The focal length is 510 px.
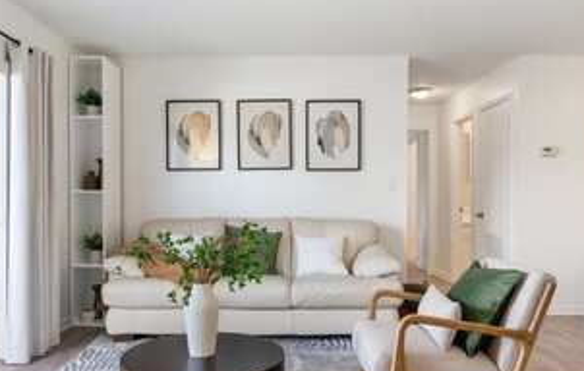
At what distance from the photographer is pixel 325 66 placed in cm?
495

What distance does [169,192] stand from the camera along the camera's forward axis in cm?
487

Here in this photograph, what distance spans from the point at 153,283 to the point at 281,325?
3.37 feet

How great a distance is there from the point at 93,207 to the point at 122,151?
0.60 m

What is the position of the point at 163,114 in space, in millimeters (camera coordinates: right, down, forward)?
(-1235, -661, 4887)

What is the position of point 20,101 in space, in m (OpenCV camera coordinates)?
(-1.88, -0.57, 3.52)

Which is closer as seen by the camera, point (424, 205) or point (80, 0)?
point (80, 0)

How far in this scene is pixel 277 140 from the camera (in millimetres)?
4896

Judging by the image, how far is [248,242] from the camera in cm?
256

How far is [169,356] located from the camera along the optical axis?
8.33ft

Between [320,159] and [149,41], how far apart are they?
1.85m

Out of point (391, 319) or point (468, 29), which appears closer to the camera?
point (391, 319)

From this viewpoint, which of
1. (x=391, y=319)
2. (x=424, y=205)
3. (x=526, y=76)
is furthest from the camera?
(x=424, y=205)

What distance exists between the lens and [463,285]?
280cm

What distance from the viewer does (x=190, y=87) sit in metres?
4.90

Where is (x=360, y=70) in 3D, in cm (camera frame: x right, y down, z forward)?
(64, -108, 495)

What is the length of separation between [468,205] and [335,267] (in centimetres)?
284

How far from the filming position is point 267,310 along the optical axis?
12.8ft

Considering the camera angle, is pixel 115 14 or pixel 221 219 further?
pixel 221 219

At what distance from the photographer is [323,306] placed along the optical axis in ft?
12.8

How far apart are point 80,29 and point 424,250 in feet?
18.1

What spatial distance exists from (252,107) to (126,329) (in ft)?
7.54

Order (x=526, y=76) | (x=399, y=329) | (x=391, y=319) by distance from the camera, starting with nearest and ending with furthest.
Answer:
1. (x=399, y=329)
2. (x=391, y=319)
3. (x=526, y=76)
